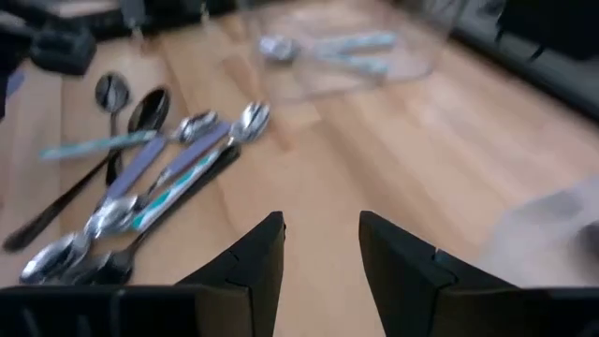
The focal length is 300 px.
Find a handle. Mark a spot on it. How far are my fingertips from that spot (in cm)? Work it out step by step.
Where the fingertips would meet: at (326, 221), depth ≈ 10.9 cm
Handle: at (67, 151), depth ≈ 32.0 cm
Ahead = object depth − fingertip depth = 32.0 − 10.9 = 21.1 cm
Right of the fingertips ≈ -25.5 cm
Down from the fingertips ≈ -3.9 cm
Distance = √(ahead² + right² + down²) = √(21.1² + (-25.5)² + (-3.9)²) = 33.3 cm
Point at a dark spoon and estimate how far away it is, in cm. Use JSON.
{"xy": [148, 116], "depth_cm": 32.6}
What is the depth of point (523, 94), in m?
0.37
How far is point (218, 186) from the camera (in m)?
0.29
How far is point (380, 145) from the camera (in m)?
0.32
